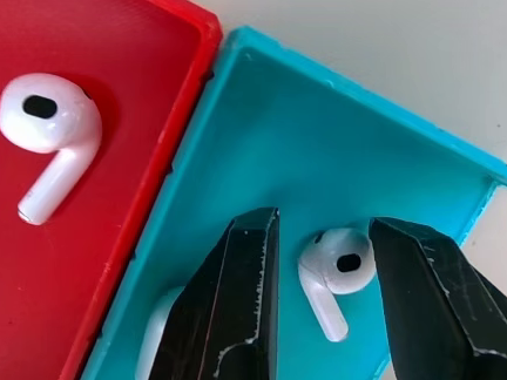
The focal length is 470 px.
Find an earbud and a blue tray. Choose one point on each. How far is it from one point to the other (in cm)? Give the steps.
Earbud: at (47, 114), depth ≈ 8.3 cm
Blue tray: at (284, 134), depth ≈ 10.1 cm
Difference across the image ≈ 4.2 cm
Depth difference = 10.1 − 8.3 = 1.8 cm
Total distance = √(difference across the image² + depth difference²) = √(4.2² + 1.8²) = 4.6 cm
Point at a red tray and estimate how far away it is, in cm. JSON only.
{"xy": [19, 292], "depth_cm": 10.6}
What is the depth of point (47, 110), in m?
0.08
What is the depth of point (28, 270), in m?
0.10
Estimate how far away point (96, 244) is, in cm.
10.4
